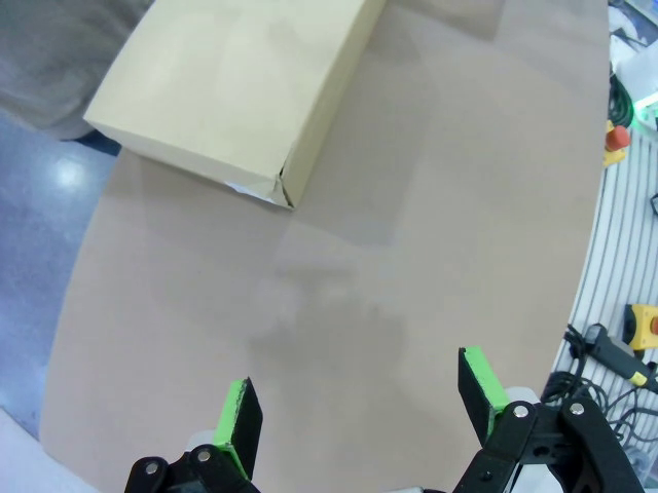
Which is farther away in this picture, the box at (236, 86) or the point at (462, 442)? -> point at (462, 442)
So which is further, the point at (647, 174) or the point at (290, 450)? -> point at (647, 174)
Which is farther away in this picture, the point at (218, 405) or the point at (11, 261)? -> point at (11, 261)
